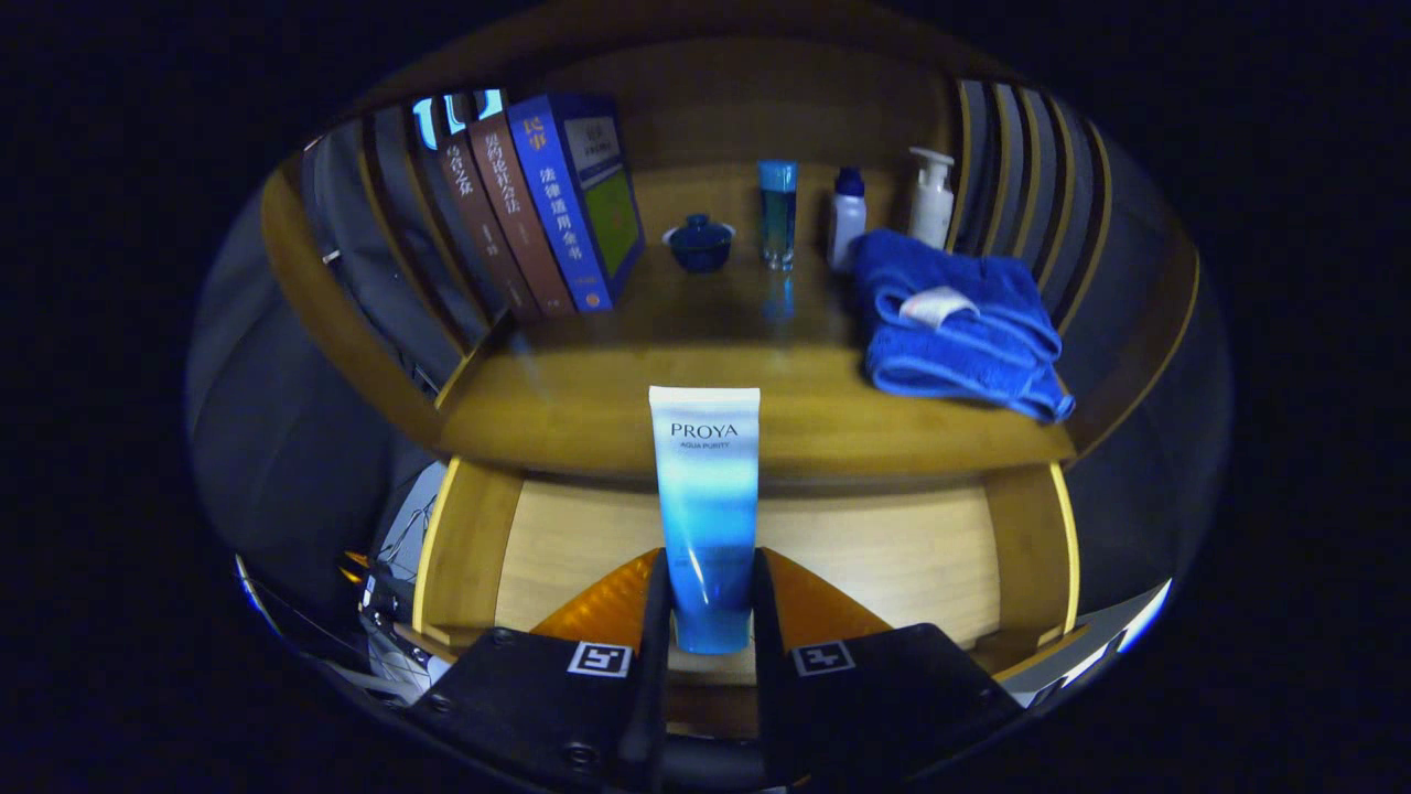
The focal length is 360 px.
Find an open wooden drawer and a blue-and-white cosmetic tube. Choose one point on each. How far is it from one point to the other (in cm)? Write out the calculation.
Open wooden drawer: at (882, 540), depth: about 27.1 cm
Blue-and-white cosmetic tube: at (706, 496), depth: about 13.1 cm
Difference in the image plane: about 17.6 cm
Depth difference = 27.1 - 13.1 = 14.0 cm
Distance = sqrt(difference in the image plane^2 + depth difference^2) = sqrt(17.6^2 + 14.0^2) = 22.5 cm
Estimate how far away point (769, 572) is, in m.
0.116
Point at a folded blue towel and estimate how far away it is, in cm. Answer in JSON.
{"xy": [954, 320], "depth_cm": 18.9}
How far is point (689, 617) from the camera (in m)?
0.121
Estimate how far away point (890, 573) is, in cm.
25.2
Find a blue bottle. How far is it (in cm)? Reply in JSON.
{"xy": [777, 213], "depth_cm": 29.1}
